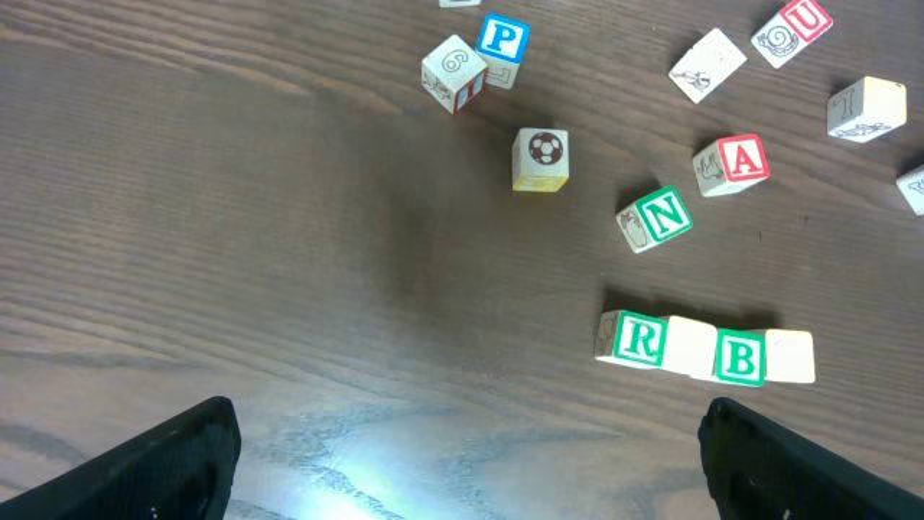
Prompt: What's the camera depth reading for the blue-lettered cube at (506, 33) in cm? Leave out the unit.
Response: 29.6

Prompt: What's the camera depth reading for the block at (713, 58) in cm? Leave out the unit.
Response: 30.7

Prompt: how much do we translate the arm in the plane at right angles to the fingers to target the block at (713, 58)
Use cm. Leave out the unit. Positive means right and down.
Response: (+16.4, -5.7)

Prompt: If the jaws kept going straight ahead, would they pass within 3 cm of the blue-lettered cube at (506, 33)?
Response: no

